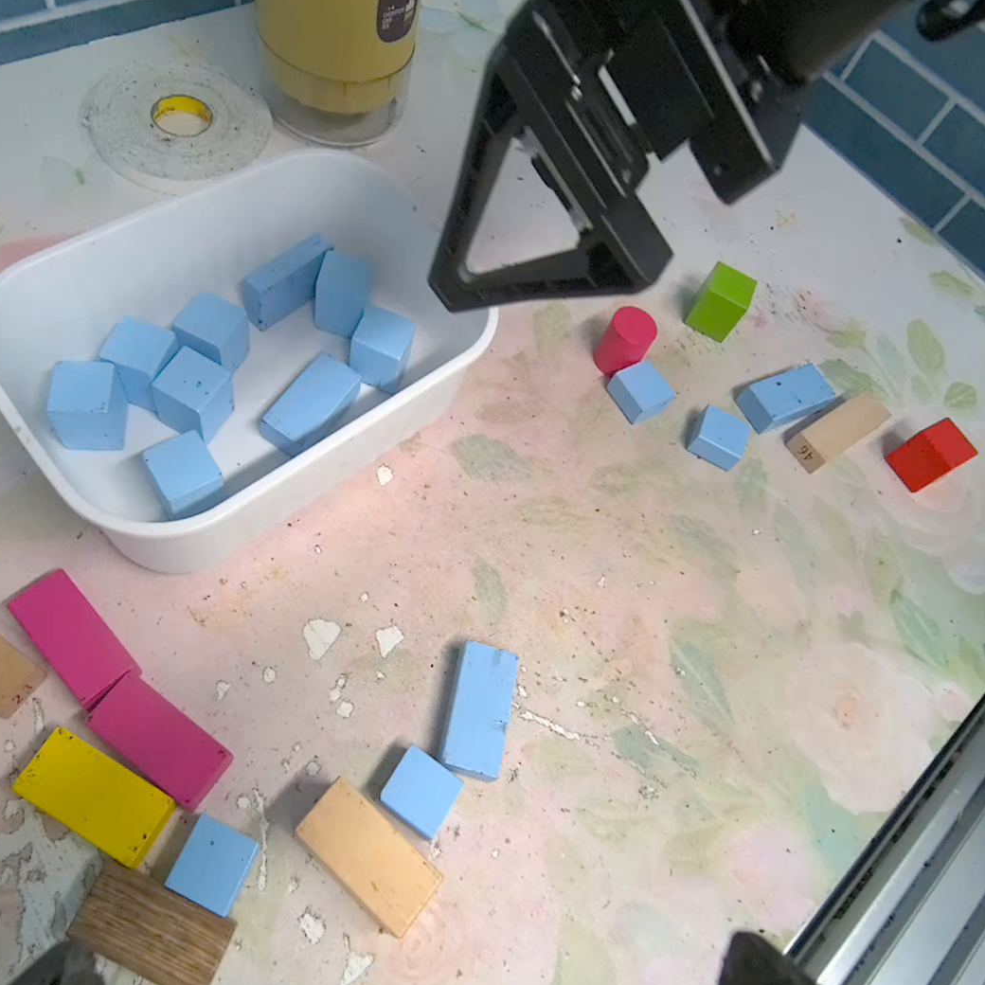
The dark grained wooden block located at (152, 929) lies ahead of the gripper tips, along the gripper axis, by ten centimetres.
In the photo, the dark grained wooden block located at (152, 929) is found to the left of the gripper.
